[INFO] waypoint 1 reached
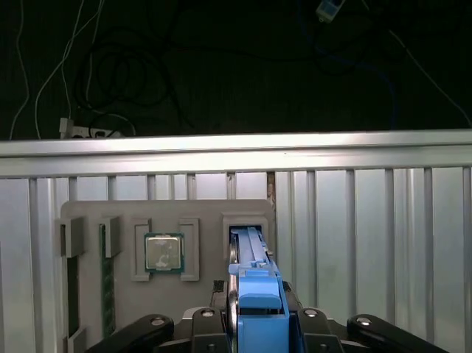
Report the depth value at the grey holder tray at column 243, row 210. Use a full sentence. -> Relative to the camera, the grey holder tray at column 243, row 210 sits at a depth of 284 mm.
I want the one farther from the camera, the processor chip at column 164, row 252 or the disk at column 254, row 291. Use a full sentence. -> Of the processor chip at column 164, row 252 and the disk at column 254, row 291, the more remote from the camera is the processor chip.
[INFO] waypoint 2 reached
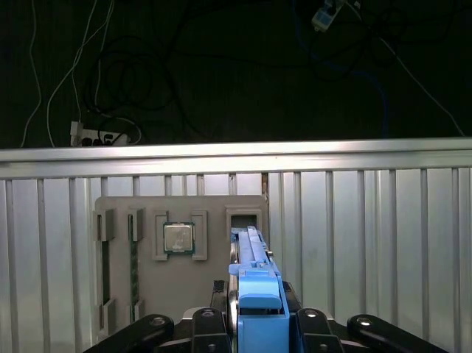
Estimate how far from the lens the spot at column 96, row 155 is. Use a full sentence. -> The spot at column 96, row 155 sits 359 mm from the camera.
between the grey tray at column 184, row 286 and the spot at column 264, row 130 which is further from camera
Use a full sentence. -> Given the grey tray at column 184, row 286 and the spot at column 264, row 130, the farther one from the lens is the spot at column 264, row 130.
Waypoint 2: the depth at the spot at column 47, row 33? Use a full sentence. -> The distance between the lens and the spot at column 47, row 33 is 1202 mm.
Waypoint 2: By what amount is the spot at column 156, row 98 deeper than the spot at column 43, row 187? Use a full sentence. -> Compared with the spot at column 43, row 187, the spot at column 156, row 98 is farther from the lens by 835 mm.
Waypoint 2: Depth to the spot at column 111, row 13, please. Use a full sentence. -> Measured from the camera, the spot at column 111, row 13 is 1190 mm away.
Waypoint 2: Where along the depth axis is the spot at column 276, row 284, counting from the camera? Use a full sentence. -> Looking through the camera, the spot at column 276, row 284 is about 128 mm away.
